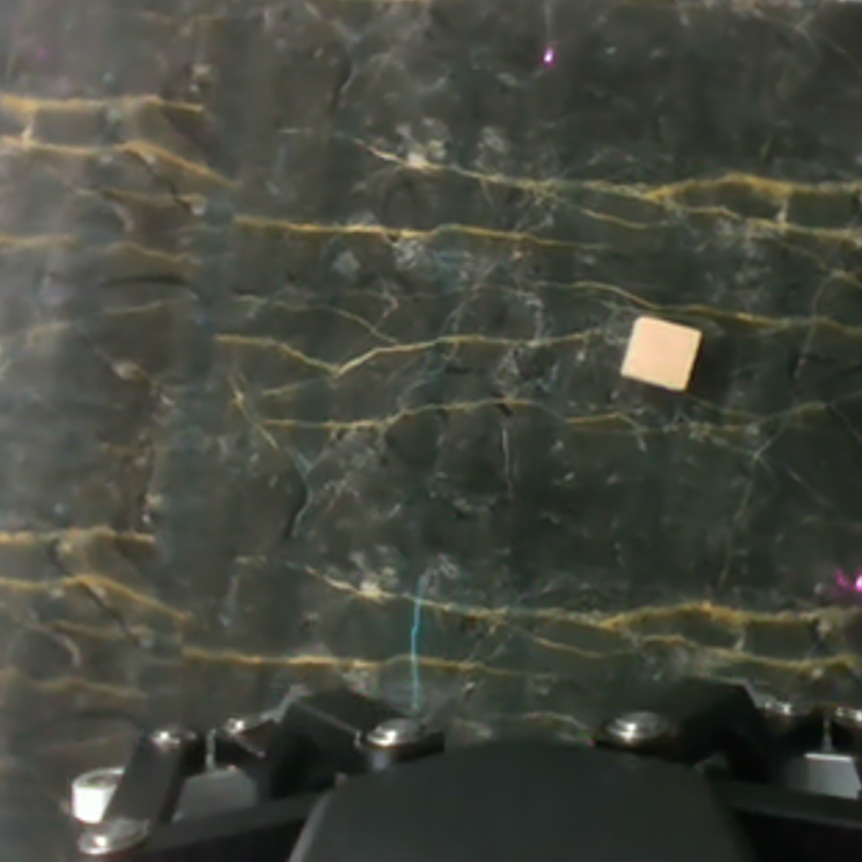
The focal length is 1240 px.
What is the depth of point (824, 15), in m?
0.431
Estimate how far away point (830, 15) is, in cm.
43.1
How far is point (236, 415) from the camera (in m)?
0.422
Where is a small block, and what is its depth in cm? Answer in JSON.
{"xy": [664, 341], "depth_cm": 40.9}
